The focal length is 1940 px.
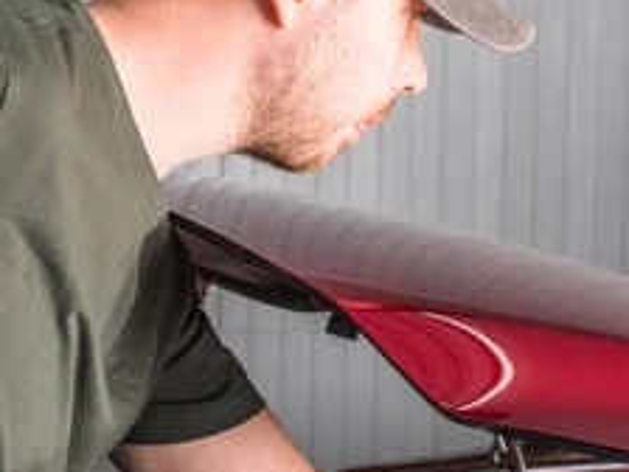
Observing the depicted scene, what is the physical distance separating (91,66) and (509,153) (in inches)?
130

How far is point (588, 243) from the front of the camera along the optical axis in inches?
199

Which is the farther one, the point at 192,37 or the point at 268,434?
the point at 268,434

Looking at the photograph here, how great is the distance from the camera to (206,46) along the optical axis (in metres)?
1.82

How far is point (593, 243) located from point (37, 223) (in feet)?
11.6

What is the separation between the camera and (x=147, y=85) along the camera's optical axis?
1.82 metres

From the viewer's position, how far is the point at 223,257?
1.97m

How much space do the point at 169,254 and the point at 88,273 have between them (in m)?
0.21

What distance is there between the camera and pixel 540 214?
500cm

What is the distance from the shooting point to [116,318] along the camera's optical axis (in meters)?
1.89

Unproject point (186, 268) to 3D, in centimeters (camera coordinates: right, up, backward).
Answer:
(-13, -3, -201)

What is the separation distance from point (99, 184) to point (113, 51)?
14 centimetres

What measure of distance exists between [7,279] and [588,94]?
3491 mm

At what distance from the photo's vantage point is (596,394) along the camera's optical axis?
174 centimetres

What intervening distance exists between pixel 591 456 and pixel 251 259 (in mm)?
402

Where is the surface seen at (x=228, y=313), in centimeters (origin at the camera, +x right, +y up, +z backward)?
(-21, -19, -474)

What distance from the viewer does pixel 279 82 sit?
184 cm

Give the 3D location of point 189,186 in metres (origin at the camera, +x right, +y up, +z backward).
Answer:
(-0.14, 0.06, -2.19)

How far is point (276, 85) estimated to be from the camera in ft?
6.05

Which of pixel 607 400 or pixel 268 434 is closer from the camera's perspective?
pixel 607 400
